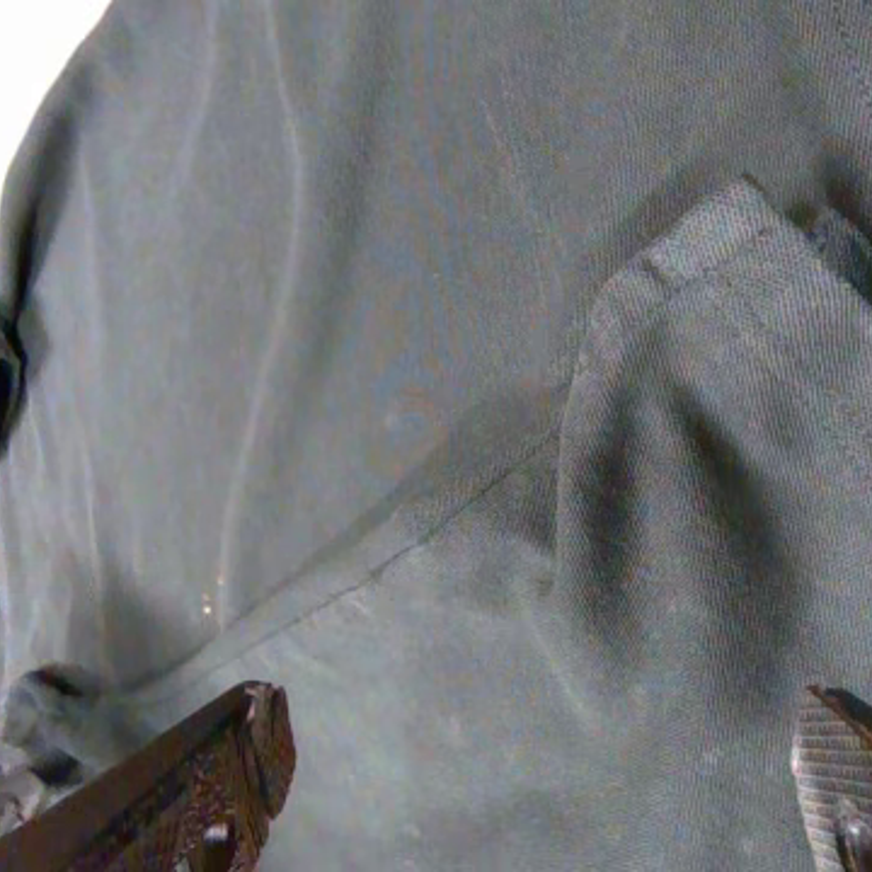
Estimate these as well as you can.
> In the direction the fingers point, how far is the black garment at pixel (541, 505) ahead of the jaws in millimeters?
97 millimetres
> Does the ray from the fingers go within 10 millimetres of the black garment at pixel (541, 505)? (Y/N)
N
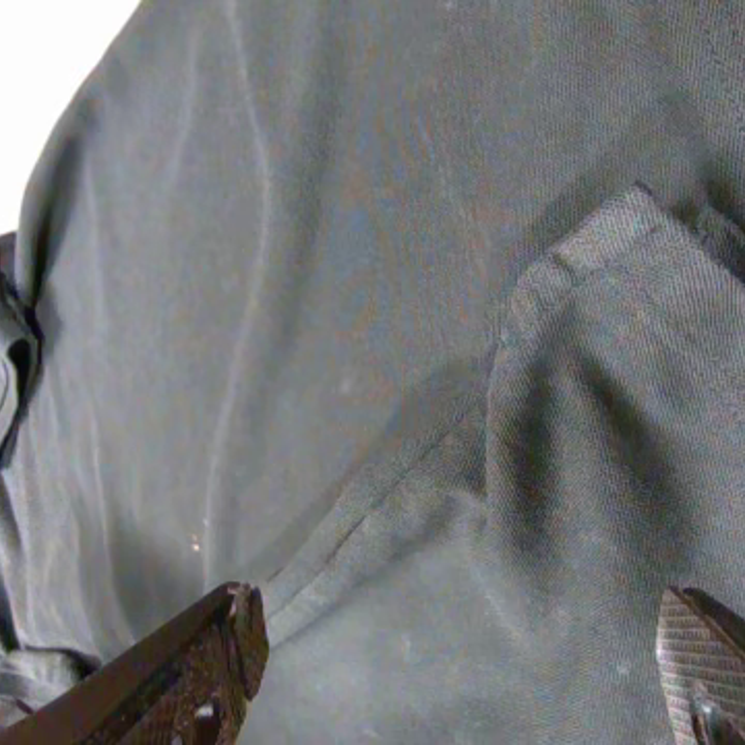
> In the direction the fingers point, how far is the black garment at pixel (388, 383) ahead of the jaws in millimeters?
120 millimetres
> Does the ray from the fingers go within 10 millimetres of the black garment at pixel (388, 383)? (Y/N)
N
